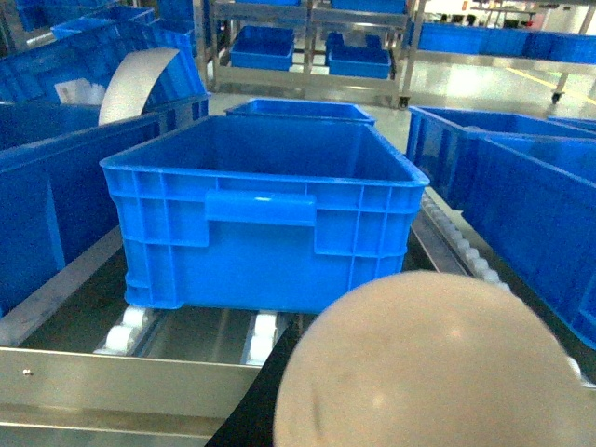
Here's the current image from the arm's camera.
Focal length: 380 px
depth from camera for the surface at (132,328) Somewhere near 0.386 m.
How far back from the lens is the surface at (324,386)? I'd say 0.075 m.
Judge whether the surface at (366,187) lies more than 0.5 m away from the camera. No
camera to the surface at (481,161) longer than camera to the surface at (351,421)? Yes
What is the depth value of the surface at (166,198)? Somewhere near 0.352 m.
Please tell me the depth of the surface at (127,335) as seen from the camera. Depth: 0.376 m.
